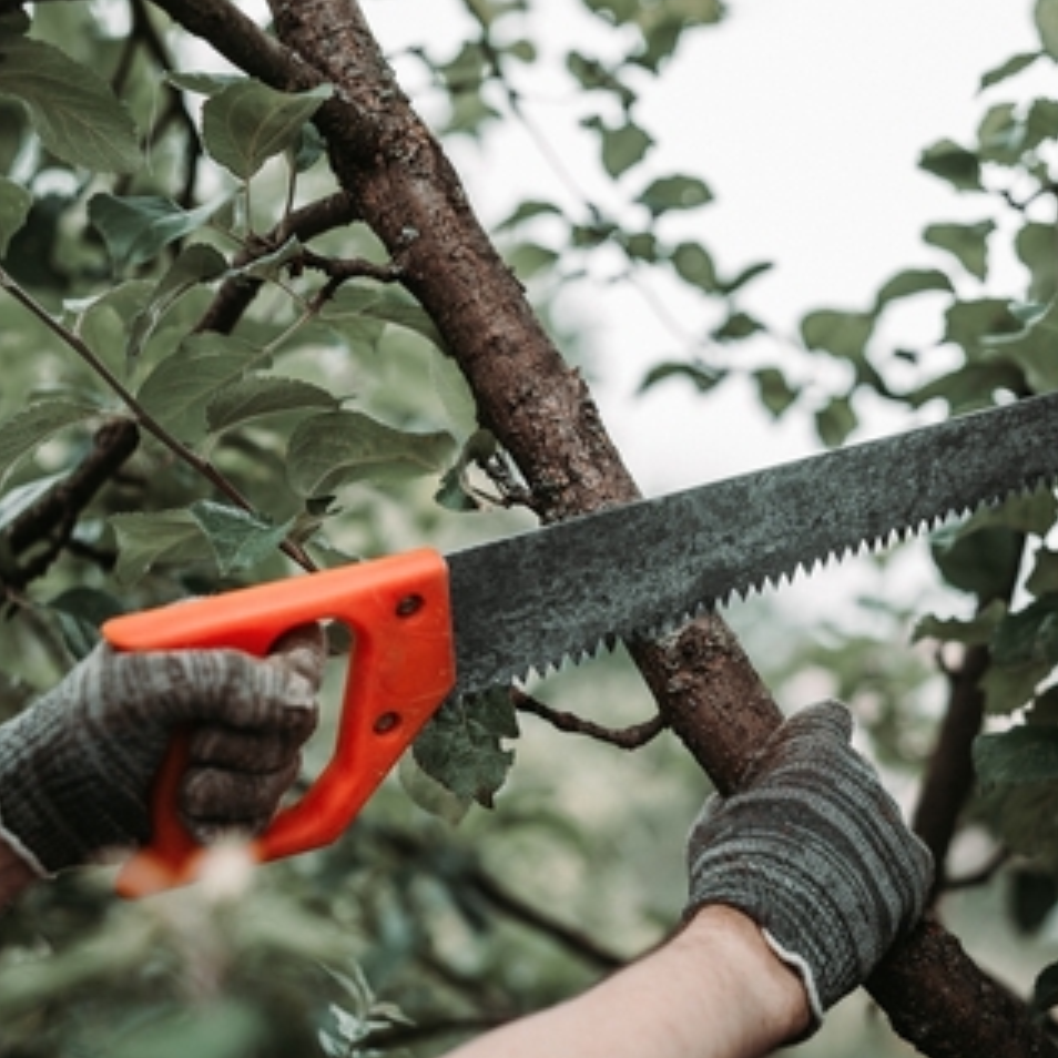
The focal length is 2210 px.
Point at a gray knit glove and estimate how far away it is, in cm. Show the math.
Location: (813, 856)
Opposite edges: (783, 726), (846, 993)
Size in the image = √((846 − 783)² + (993 − 726)²) = 274 px
Physical size ≈ 11.3 cm
Distance from the camera = focal length × physical size / size in the image = 2210 × 11.3 / 274 = 91.1 cm
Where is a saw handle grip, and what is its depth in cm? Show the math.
Location: (370, 697)
Opposite edges: (118, 883), (444, 563)
Size in the image = √((444 − 118)² + (883 − 563)²) = 457 px
Physical size ≈ 18.5 cm
Distance from the camera = focal length × physical size / size in the image = 2210 × 18.5 / 457 = 89.5 cm
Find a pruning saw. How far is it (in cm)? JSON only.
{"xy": [623, 583], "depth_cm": 95.2}
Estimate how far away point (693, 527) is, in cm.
98.2
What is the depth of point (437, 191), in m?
0.960
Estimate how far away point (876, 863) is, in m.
0.924
